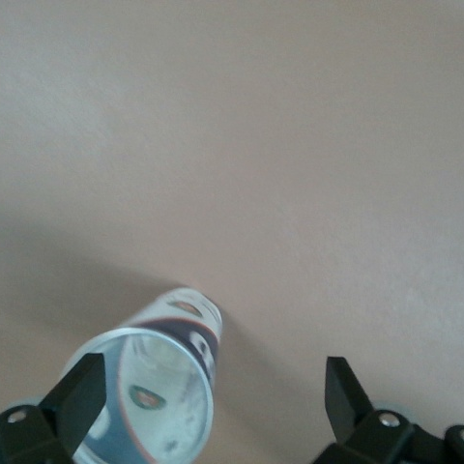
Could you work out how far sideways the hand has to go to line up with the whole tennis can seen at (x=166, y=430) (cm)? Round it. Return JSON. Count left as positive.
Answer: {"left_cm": 3}
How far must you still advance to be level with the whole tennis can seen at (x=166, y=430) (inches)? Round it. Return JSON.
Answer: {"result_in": 1}
